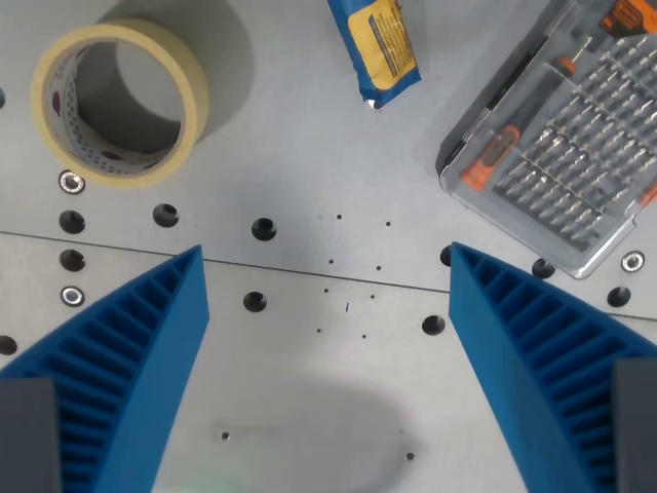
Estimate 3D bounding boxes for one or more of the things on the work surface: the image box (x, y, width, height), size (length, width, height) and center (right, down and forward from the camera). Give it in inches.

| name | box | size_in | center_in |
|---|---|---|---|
| beige masking tape roll | [32, 18, 176, 170] | [3.7, 3.6, 2.1] | [-4.8, -3.5, 15.2] |

